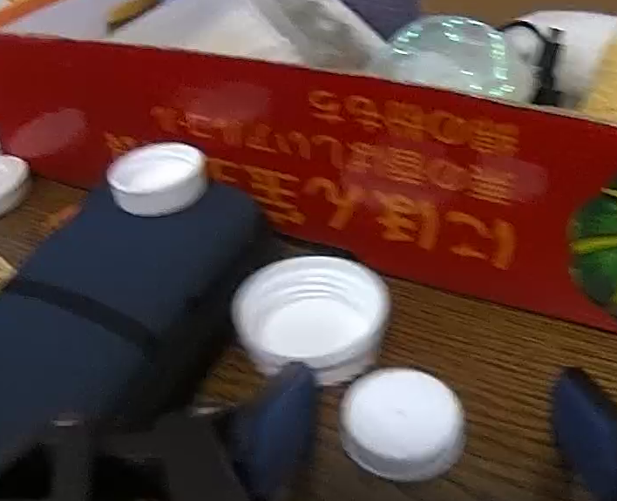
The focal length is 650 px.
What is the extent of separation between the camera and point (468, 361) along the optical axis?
6.95 inches

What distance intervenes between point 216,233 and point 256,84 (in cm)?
4.5

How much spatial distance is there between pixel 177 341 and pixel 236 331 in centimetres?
2.8

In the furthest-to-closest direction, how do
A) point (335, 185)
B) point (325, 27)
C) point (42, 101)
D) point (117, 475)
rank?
point (325, 27)
point (42, 101)
point (335, 185)
point (117, 475)

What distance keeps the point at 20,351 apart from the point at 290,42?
0.18m

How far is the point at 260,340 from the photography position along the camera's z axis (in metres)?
0.17

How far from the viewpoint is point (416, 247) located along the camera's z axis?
0.637 feet

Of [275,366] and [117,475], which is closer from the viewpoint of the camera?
[117,475]

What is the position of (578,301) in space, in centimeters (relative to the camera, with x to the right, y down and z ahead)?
(7.8, 1.5, 17.6)

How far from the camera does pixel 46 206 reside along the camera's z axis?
25.7 cm

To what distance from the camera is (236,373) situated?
180 mm

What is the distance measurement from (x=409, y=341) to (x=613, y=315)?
6.1 cm

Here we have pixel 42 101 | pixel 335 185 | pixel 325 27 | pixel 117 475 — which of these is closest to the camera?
pixel 117 475

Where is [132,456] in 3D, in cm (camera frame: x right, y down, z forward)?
(-2.5, 2.8, 8.5)

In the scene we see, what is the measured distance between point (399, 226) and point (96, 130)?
4.81 inches

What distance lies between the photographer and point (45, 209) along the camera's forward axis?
25.6 centimetres

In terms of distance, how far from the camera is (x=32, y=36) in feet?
0.73

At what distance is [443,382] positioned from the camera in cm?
17.1

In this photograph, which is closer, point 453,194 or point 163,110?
point 453,194

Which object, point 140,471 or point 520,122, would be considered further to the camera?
point 520,122

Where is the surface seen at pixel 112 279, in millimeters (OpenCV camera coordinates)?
(-53, 8, 170)

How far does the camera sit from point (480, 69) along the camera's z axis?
8.25 inches
